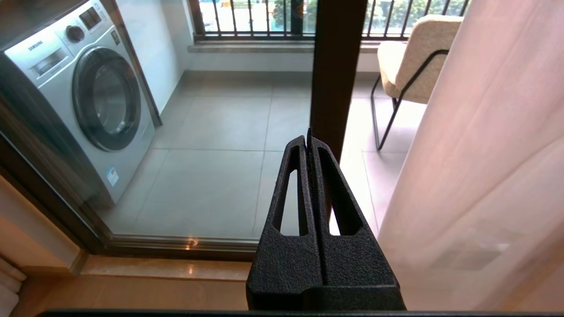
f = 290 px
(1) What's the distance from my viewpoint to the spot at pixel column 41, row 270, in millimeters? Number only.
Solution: 1171
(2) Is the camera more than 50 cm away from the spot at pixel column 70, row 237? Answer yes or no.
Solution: Yes
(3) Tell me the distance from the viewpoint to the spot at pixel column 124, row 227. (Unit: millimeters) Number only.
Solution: 1205
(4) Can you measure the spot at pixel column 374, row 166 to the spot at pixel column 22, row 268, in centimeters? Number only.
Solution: 165.5
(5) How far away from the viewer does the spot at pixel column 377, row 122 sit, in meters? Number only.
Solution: 1.757
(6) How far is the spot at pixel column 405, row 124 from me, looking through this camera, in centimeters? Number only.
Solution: 173.0
